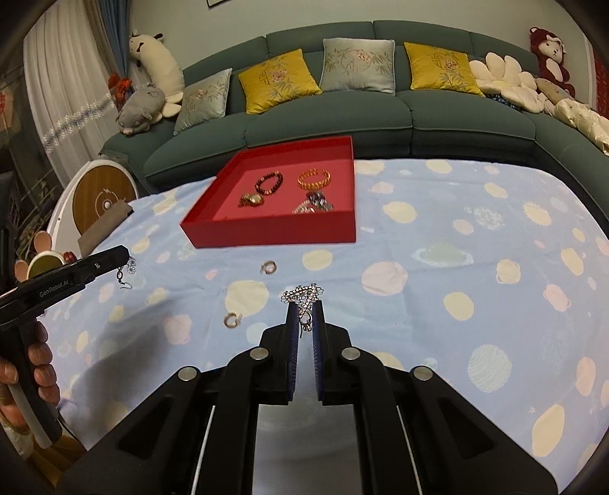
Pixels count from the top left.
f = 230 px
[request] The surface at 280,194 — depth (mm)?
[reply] About 393 mm
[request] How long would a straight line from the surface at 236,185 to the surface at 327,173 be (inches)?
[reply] About 7.4 in
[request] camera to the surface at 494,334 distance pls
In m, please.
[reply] About 0.153 m
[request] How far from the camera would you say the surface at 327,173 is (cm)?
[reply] About 39.3 cm
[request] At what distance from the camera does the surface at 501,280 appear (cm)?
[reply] About 18.7 cm
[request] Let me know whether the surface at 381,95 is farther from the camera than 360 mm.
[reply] Yes
